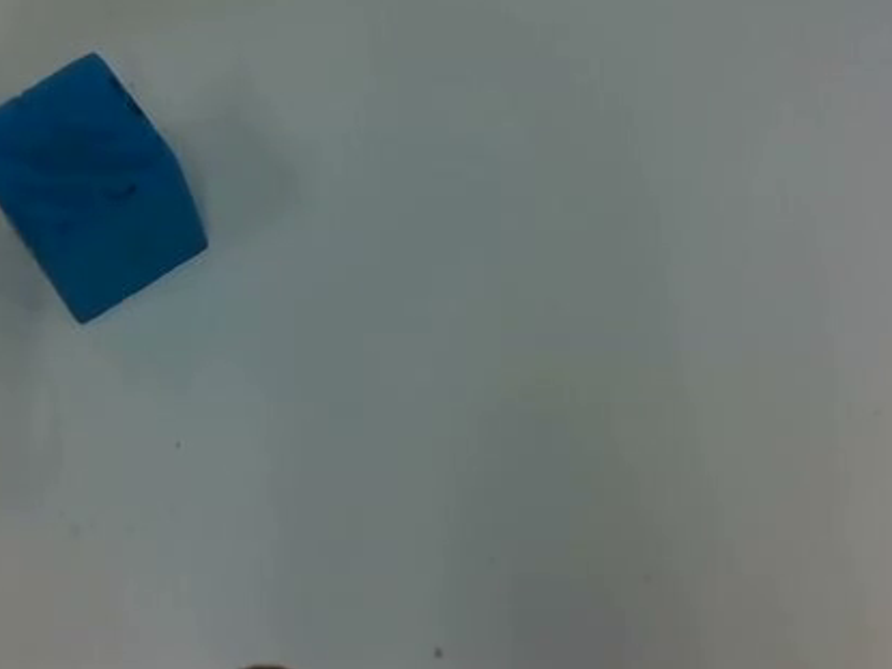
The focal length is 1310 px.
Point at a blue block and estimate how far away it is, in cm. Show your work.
Position in the image: (89, 183)
Endpoints: (27, 90), (153, 280)
Span in the image = √((153 - 27)² + (280 - 90)²) = 228 px
True span ≈ 6.8 cm
Depth = focal length · true span / span in the image = 1310 · 6.8 / 228 = 39.1 cm
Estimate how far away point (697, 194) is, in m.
0.427
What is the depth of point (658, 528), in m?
0.385
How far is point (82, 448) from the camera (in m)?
0.402
